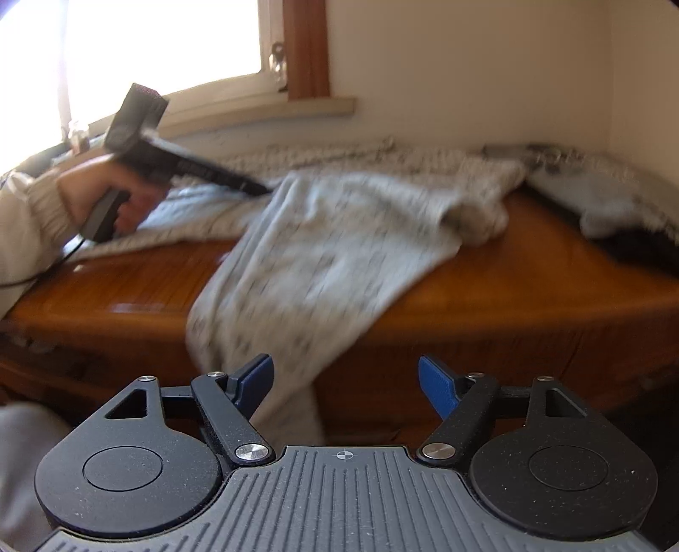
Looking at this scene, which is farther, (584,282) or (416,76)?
(416,76)

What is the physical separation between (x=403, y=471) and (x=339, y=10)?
578 mm

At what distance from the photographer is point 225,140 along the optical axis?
50.1cm

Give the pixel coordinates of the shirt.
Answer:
[323, 238]

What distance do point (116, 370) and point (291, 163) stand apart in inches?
13.40

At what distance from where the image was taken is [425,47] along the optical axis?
40.8cm

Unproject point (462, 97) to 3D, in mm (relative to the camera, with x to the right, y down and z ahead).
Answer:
(199, -319, 451)

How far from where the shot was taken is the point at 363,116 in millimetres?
479

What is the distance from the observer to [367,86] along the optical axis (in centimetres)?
45.0

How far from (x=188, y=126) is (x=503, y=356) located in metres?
0.57

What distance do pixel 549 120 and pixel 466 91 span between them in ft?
0.62

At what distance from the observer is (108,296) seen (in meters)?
0.20

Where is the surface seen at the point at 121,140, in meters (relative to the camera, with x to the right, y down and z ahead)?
(-0.201, -0.127, 0.208)

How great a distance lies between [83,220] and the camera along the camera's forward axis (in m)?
0.23

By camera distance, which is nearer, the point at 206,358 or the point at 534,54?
the point at 206,358

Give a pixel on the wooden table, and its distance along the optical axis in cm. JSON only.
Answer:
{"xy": [531, 280], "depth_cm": 19.9}

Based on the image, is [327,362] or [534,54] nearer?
[327,362]

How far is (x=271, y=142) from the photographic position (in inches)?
19.91

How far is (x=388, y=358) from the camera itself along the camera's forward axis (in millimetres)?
179
